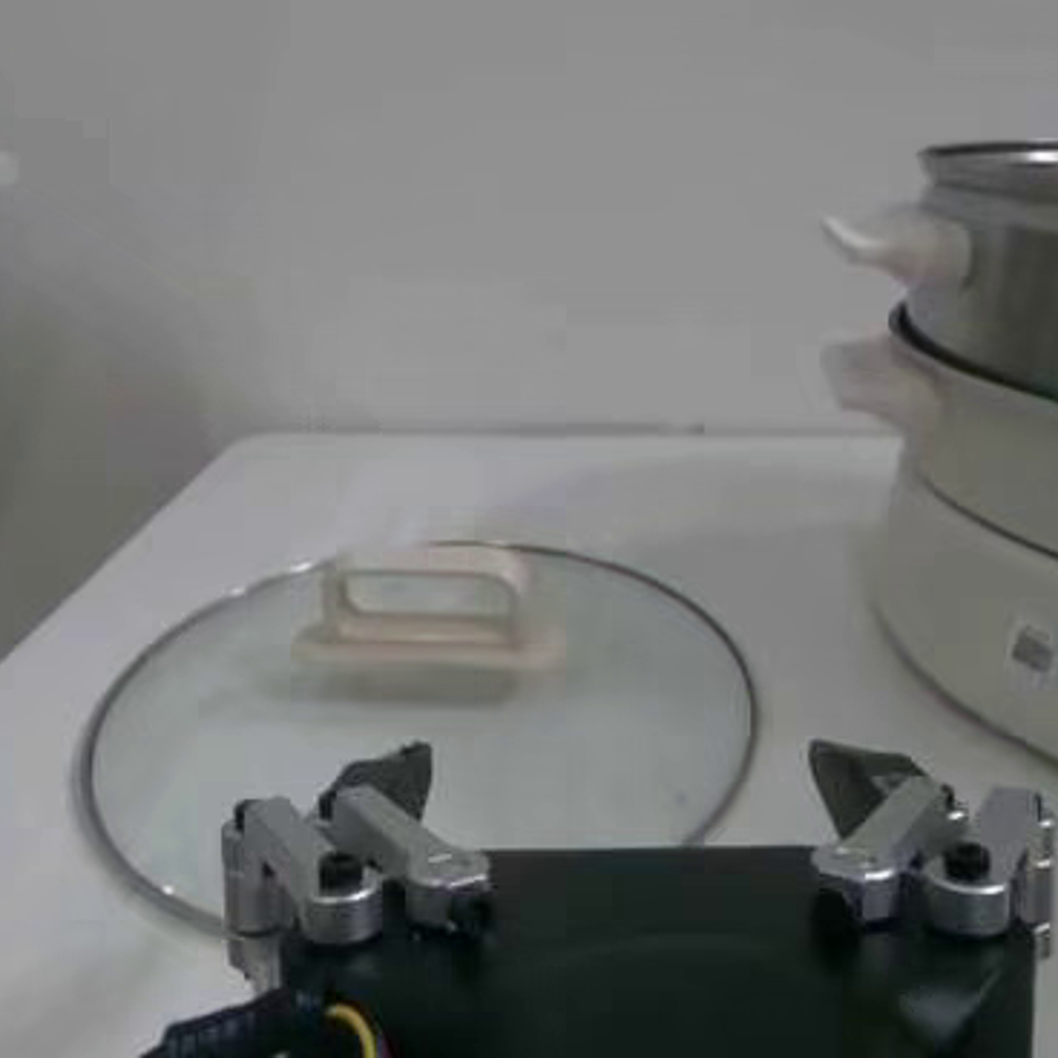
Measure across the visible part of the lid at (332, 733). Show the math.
True size ≈ 28.3 cm
Endpoints: (78, 781), (739, 657)
Size in pixels = √((739 − 78)² + (781 − 657)²) = 673 px
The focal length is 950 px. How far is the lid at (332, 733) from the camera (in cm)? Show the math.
Distance = focal length × true size / size in pixels = 950 × 28.3 / 673 = 39.9 cm
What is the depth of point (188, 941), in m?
0.301
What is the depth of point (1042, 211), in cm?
31.0
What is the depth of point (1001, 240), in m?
0.325
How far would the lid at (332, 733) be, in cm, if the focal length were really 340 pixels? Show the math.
Distance = focal length × true size / size in pixels = 340 × 28.3 / 673 = 14.3 cm
